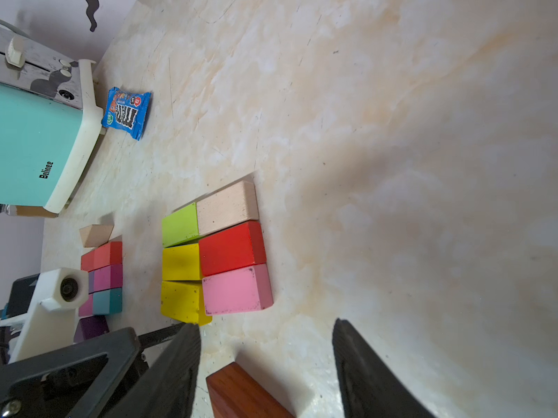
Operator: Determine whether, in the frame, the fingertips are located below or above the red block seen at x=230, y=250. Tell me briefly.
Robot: In the frame, the fingertips are below the red block seen at x=230, y=250.
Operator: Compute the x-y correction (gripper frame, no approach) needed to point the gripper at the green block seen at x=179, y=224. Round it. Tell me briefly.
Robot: You'd move 0.09 m to the left and 0.04 m down.
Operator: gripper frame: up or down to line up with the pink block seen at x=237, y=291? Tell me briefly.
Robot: Shift down.
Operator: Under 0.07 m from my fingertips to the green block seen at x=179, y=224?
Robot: no
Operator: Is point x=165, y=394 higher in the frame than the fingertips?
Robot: No.
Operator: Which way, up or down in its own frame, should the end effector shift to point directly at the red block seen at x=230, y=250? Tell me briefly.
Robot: Shift down.
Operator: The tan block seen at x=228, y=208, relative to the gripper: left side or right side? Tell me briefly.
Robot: For the tan block seen at x=228, y=208, it's left.
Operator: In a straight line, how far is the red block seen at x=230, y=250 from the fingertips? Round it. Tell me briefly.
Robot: It measures 0.10 m.
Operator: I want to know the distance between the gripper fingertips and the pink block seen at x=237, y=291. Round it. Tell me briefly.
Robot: Looks like 0.09 m.
